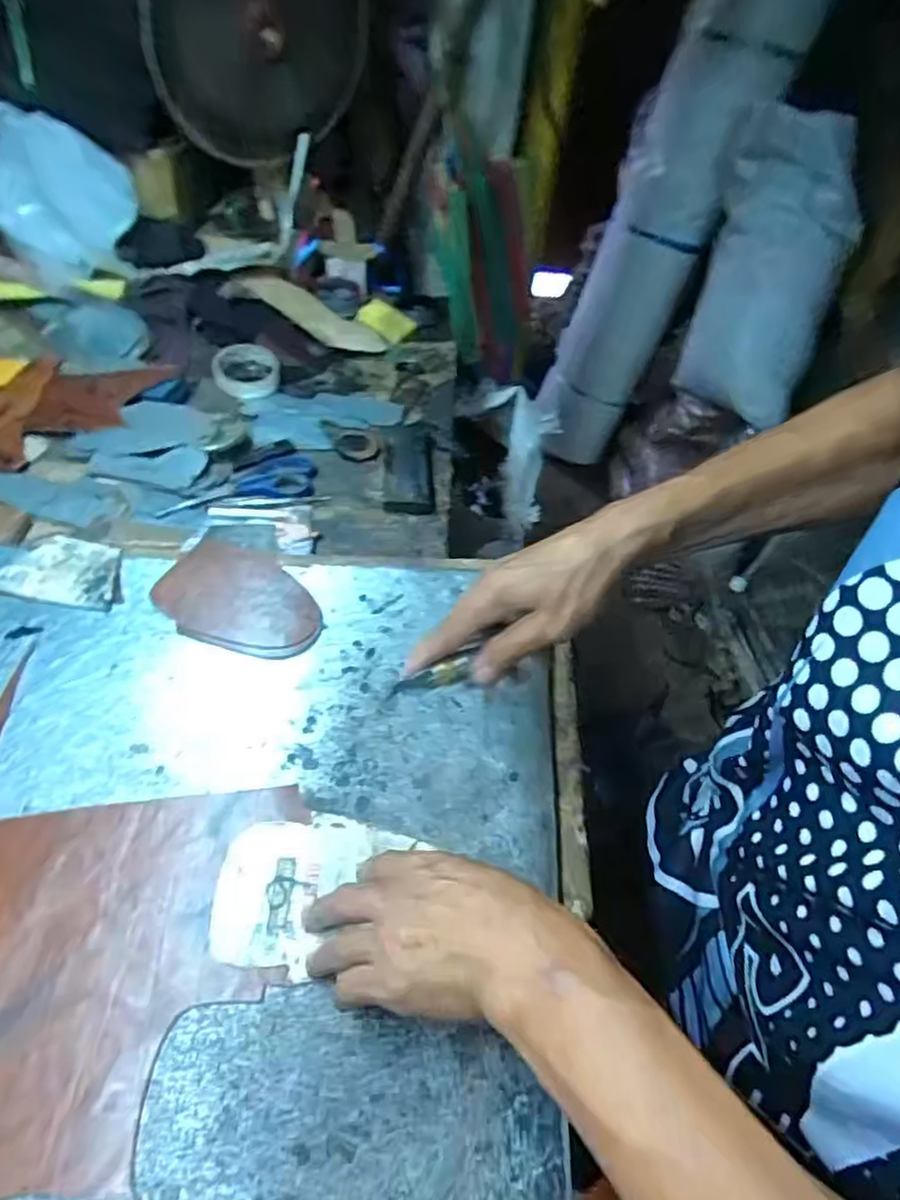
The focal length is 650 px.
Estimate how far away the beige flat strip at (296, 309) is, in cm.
101.2
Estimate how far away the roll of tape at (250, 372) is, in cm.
89.7
